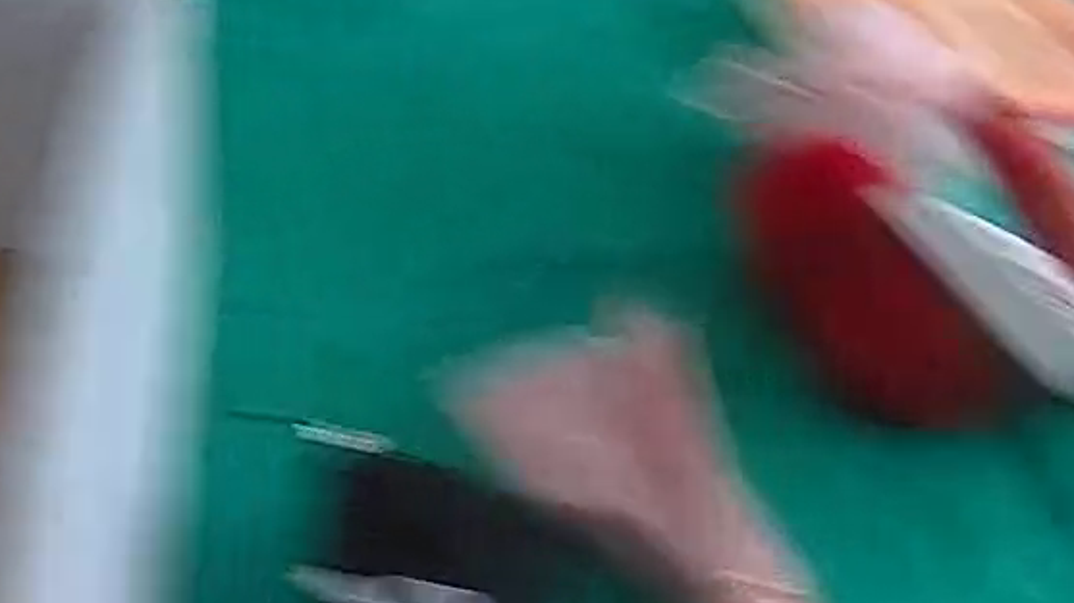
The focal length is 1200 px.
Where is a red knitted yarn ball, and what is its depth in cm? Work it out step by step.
Pixel: (882, 332)
Edge pixels: (776, 146), (944, 426)
Size in the image = sqrt((944 - 776)**2 + (426 - 146)**2) = 327 px
Real size ~ 11.1 cm
Depth = focal length * real size / size in the image = 1200 * 11.1 / 327 = 40.7 cm
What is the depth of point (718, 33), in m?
0.59
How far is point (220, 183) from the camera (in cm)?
43.9
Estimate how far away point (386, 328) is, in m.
0.39
